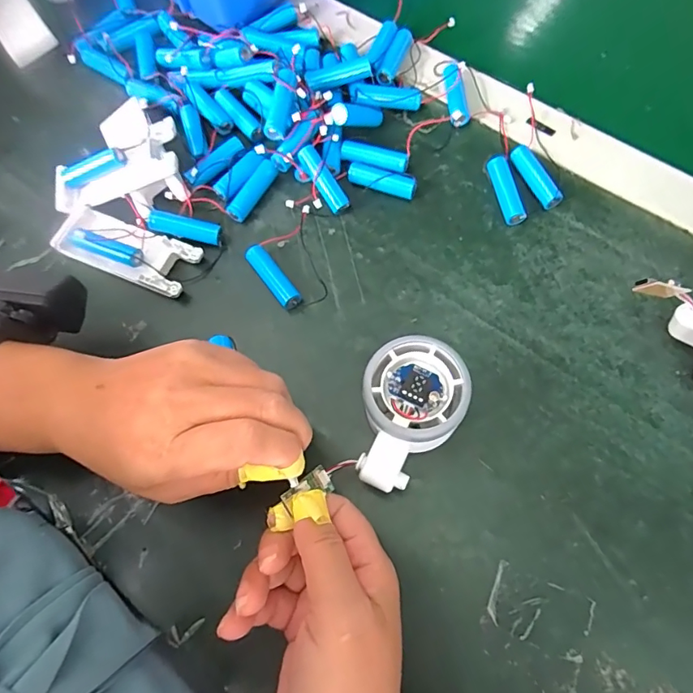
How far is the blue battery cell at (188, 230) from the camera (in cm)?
34.5
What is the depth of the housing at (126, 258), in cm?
34.8
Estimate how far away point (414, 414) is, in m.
0.26
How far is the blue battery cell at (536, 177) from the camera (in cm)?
35.1
